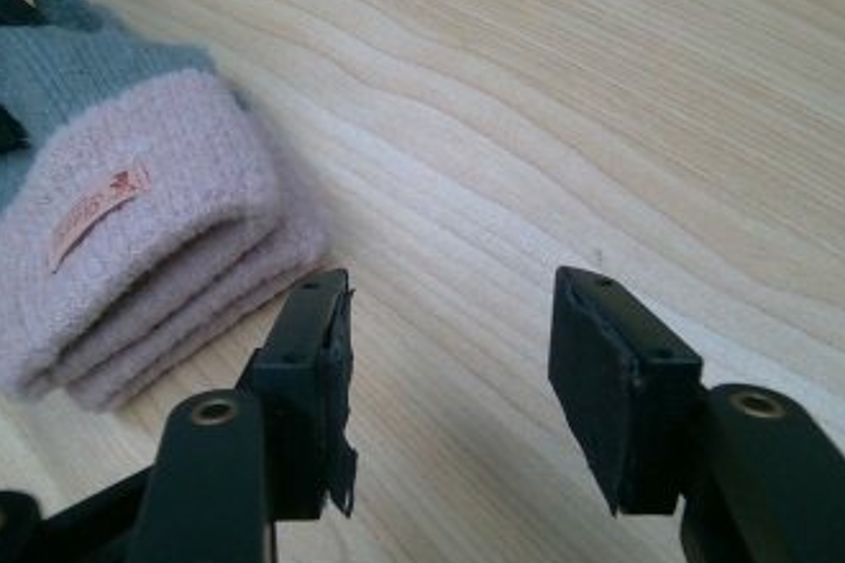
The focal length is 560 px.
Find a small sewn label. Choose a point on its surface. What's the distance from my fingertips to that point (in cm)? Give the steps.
Where the fingertips would meet: at (449, 316), depth: about 11.2 cm
Small sewn label: at (126, 185), depth: about 13.1 cm
Forward = object depth - fingertip depth = 13.1 - 11.2 = 1.9 cm
Right of the fingertips: about -7.5 cm
Down from the fingertips: about -2.9 cm
Distance = sqrt(forward^2 + right^2 + down^2) = sqrt(1.9^2 + (-7.5)^2 + (-2.9)^2) = 8.3 cm
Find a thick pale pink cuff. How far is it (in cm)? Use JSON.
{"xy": [72, 321], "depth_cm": 12.3}
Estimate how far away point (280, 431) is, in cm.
7.2
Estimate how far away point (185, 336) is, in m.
0.148
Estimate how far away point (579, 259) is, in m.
0.158
